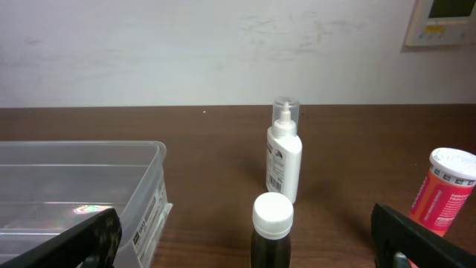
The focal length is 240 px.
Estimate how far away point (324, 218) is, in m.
0.305
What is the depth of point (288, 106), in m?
0.281
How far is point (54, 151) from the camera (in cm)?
30.1
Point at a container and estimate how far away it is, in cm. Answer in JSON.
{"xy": [68, 179], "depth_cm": 32.2}
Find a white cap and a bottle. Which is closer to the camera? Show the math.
White cap: pixel (273, 211), depth ≈ 17.6 cm
Bottle: pixel (285, 144), depth ≈ 28.1 cm
Comparison: 17.6 < 28.1
Answer: white cap
